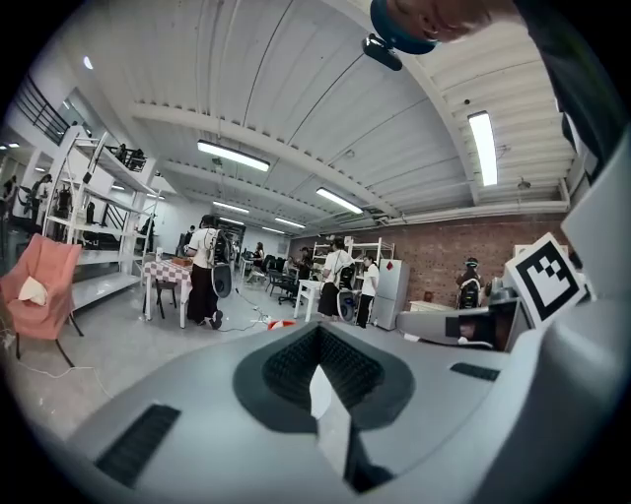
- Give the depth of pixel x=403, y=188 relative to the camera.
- 246.7 centimetres
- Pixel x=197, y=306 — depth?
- 153.7 centimetres
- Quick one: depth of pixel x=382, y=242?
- 314.0 centimetres
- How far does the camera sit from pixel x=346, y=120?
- 139.0 centimetres
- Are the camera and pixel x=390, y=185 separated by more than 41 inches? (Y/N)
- Y
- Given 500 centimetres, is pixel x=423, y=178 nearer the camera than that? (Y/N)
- Y
